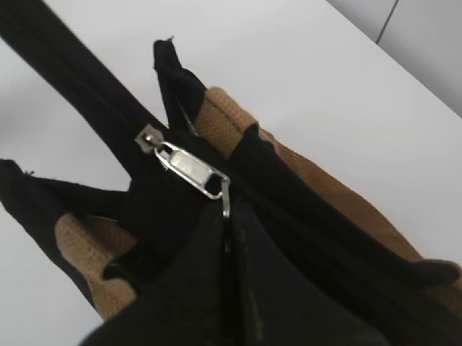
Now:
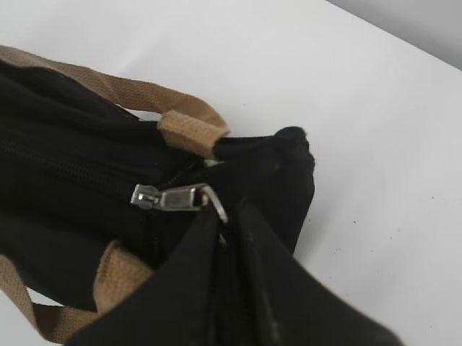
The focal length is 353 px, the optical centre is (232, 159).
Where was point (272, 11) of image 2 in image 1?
[404, 114]
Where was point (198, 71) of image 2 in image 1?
[317, 148]
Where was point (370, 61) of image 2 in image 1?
out of view
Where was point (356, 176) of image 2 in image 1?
out of view
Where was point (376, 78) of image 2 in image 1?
out of view
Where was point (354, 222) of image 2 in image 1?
out of view
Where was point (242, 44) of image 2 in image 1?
[368, 137]
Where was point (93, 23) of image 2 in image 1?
[225, 72]
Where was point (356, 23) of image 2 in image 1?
out of view
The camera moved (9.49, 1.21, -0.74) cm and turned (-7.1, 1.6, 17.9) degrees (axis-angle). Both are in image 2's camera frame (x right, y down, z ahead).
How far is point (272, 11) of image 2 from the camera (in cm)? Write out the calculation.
Same point in image 1: (404, 114)
Lens distortion: small
With the camera's turn undone = (404, 114) rotated by (7.1, -1.6, -17.9) degrees = (368, 19)
Parallax in x = 368 − 272 = 96 px
Pixels from centre = 368 − 232 = 136 px
Depth = (focal length × move right − pixels from centre × move ahead) / parallax = (353 × 9.49 − 136 × (-0.74)) / 96 = (3349.97 − (-100.64)) / 96 = 3450.61 / 96 = 35.9 cm
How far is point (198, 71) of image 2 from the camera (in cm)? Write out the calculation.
Same point in image 1: (317, 148)
Lens distortion: small
With the camera's turn undone = (317, 148) rotated by (7.1, -1.6, -17.9) degrees = (294, 80)
Parallax in x = 294 − 198 = 96 px
Pixels from centre = 294 − 232 = 62 px
Depth = (focal length × move right − pixels from centre × move ahead) / parallax = (353 × 9.49 − 62 × (-0.74)) / 96 = (3349.97 − (-45.88)) / 96 = 3395.85 / 96 = 35.4 cm
